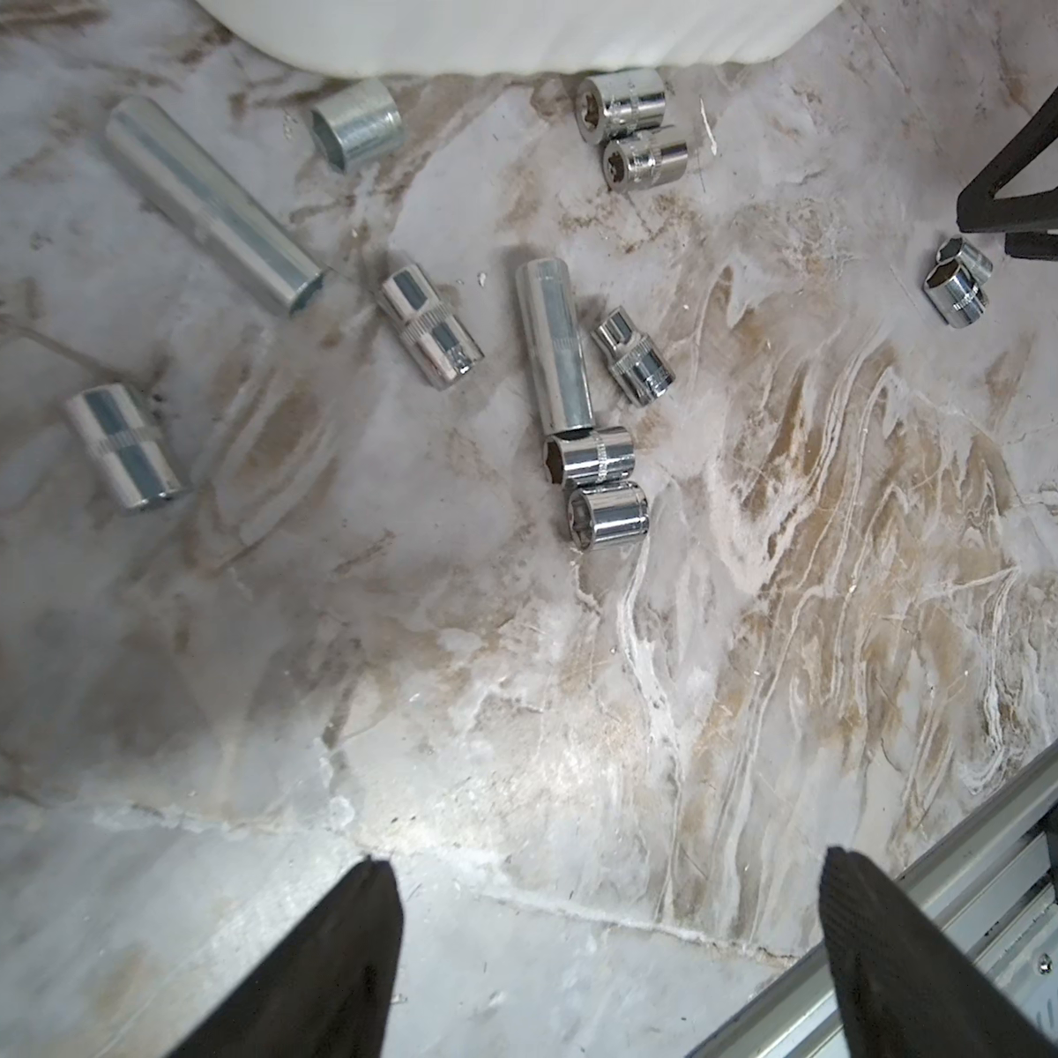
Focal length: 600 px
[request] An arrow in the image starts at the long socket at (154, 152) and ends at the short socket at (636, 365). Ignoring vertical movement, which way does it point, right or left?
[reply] right
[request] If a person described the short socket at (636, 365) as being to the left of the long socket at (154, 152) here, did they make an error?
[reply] yes
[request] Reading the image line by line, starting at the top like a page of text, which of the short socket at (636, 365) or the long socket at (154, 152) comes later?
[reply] the short socket
